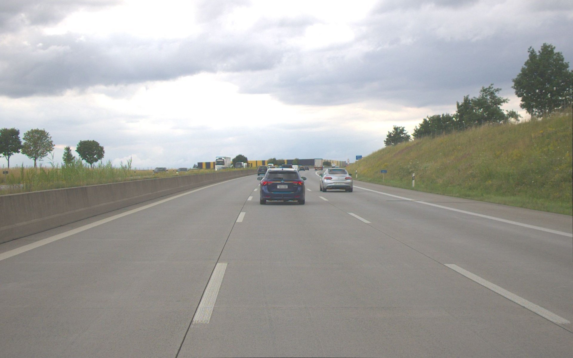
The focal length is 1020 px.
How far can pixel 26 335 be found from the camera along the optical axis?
916 cm

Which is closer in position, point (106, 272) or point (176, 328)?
point (176, 328)

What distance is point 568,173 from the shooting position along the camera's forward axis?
48.1m

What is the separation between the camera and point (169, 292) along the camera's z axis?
1212 centimetres

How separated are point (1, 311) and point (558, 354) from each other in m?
5.61

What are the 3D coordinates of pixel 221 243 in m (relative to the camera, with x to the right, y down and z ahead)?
(-1.20, 1.30, 19.50)

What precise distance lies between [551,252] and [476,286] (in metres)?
5.54

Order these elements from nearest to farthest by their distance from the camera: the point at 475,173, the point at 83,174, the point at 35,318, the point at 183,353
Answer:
the point at 183,353 < the point at 35,318 < the point at 83,174 < the point at 475,173

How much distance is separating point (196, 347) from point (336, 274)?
588cm

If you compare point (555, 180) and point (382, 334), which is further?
point (555, 180)

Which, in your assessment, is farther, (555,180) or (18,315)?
(555,180)

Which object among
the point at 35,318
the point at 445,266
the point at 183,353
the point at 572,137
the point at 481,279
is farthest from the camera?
the point at 572,137

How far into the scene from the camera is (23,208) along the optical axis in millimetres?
21357

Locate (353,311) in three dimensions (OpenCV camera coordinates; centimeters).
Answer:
(72, 141, 1067)

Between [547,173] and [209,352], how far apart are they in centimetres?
4758

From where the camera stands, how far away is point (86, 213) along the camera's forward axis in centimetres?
2795

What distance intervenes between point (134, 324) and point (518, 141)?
71.3 metres

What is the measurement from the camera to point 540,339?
9.01m

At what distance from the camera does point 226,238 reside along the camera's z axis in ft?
69.6

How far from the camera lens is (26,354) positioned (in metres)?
8.19

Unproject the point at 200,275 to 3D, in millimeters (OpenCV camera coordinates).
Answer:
(-1150, 1361, 13991)

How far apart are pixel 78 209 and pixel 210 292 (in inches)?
618

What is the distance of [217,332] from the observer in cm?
926
